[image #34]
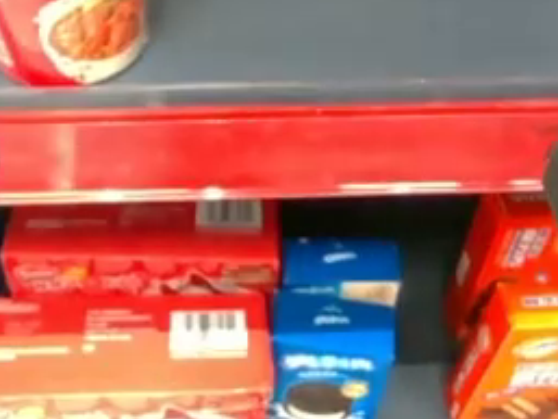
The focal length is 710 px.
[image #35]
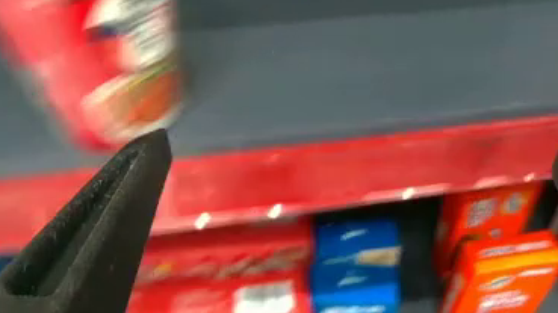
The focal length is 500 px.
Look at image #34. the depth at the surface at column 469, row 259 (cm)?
63.5 cm

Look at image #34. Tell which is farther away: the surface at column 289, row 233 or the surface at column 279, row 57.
the surface at column 289, row 233

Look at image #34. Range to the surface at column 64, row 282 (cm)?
55.6 cm

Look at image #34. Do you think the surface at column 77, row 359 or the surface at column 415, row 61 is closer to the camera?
the surface at column 415, row 61

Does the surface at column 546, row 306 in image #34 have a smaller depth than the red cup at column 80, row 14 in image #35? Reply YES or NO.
NO

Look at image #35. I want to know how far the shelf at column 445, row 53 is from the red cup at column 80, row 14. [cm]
22.0 cm

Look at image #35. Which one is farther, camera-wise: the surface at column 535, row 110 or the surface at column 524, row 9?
the surface at column 524, row 9

